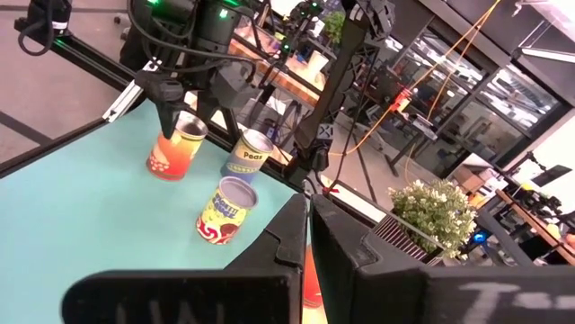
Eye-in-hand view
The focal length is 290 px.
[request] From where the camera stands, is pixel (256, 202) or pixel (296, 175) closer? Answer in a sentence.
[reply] Pixel (256, 202) is nearer.
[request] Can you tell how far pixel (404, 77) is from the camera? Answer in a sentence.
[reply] I'd estimate 160.3 inches.
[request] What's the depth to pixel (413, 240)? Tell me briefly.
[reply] About 21.5 inches.
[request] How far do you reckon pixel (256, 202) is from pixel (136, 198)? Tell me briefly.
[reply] About 6.8 inches apart.
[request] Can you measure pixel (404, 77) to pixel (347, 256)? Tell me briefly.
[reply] Somewhere around 176.4 inches.
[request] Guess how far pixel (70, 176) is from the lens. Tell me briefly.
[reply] Roughly 15.2 inches.
